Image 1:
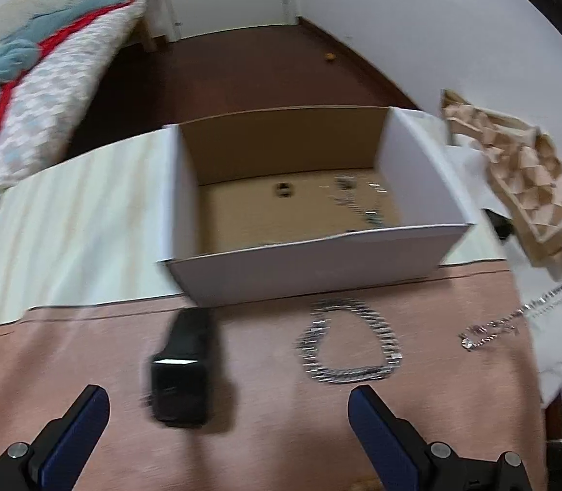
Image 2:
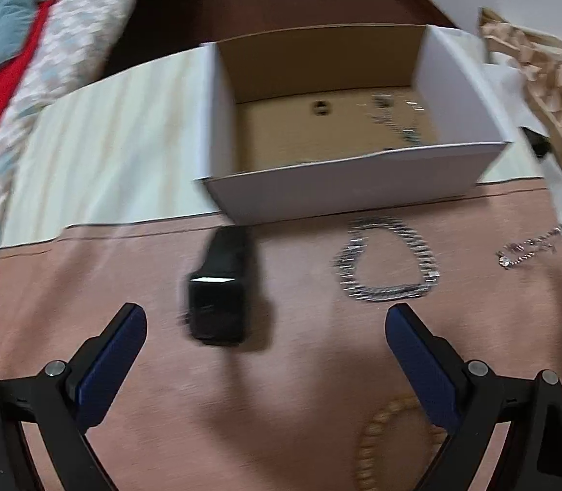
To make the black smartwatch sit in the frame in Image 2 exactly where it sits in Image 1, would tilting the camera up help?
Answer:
yes
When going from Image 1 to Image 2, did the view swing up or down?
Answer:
down
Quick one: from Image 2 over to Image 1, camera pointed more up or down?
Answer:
up
